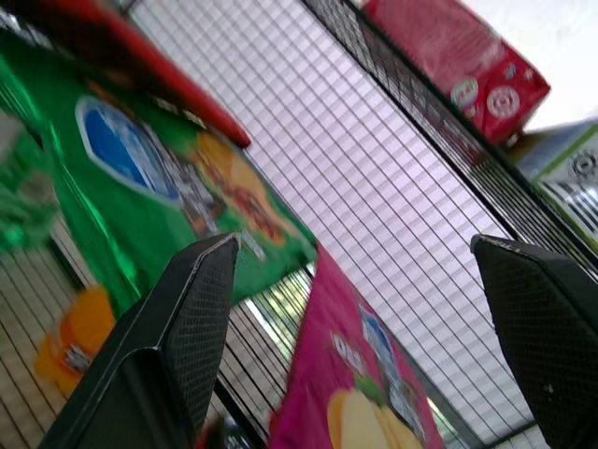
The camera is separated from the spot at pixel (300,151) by 0.832 m.
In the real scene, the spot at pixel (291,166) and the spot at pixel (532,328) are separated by 0.777 m, point to point.
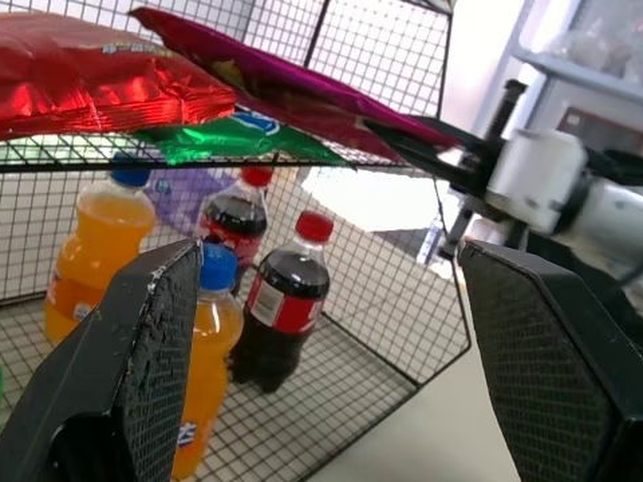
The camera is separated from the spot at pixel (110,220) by 0.352 m.
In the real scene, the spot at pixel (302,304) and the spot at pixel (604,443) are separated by 0.336 m, point to point.
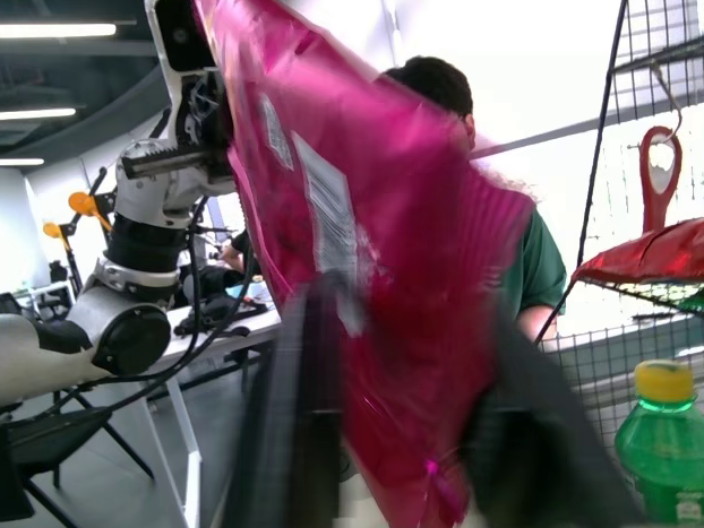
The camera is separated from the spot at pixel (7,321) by 0.316 m.
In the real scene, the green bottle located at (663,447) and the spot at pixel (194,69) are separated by 0.349 m, point to point.
